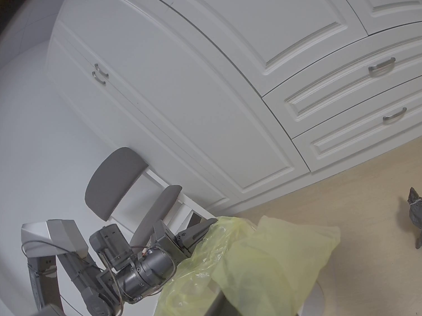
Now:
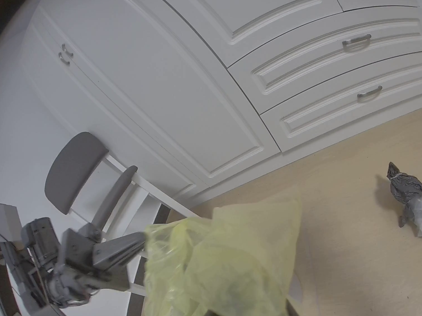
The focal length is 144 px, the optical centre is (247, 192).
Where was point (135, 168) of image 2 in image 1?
[179, 187]
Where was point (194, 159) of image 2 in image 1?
[229, 176]
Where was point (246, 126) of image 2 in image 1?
[279, 149]
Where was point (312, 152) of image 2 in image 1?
[339, 171]
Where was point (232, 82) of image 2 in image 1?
[267, 110]
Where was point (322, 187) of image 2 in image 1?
[348, 207]
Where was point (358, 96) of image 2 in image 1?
[384, 118]
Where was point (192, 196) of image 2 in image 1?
[225, 208]
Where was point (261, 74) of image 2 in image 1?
[293, 103]
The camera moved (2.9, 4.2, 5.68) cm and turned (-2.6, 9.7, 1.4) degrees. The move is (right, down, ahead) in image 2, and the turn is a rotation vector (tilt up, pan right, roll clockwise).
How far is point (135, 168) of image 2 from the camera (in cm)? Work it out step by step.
In image 1: (179, 187)
Lens distortion: too large to triangulate
Depth by eye: about 35.4 cm
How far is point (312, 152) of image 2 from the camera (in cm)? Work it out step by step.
In image 1: (339, 171)
Lens distortion: too large to triangulate
Depth by eye: about 57.6 cm
